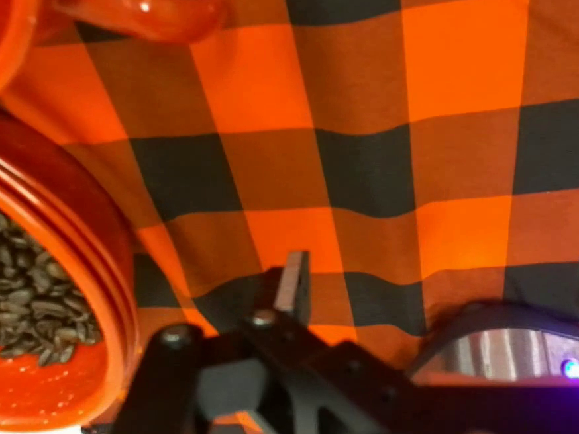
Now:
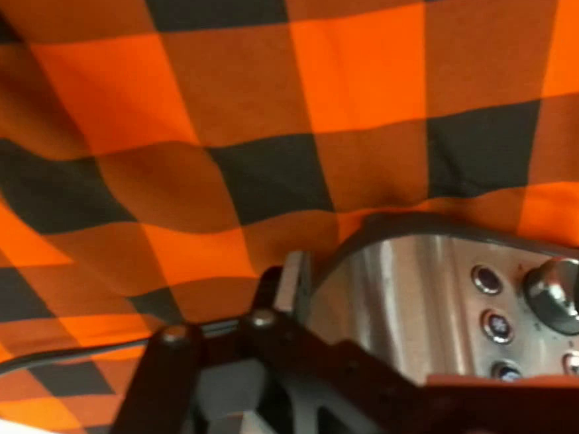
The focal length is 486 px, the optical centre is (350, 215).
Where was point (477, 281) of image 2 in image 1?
hidden
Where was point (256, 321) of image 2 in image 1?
on the gripper
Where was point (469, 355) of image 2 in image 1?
out of view
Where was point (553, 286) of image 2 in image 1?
out of view
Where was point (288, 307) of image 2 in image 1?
on the gripper
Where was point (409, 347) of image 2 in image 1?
out of view
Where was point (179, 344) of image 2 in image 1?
on the gripper
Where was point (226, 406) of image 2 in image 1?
on the gripper
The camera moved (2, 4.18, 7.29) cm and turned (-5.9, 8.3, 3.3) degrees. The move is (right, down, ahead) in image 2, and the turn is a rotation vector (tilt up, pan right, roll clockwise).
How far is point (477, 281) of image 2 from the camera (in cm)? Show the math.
In image 1: hidden, so can't triangulate
Depth ≈ 17.3 cm
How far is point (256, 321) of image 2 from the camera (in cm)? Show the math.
In image 1: it moves with the camera, so can't triangulate
Depth ≈ 11.4 cm
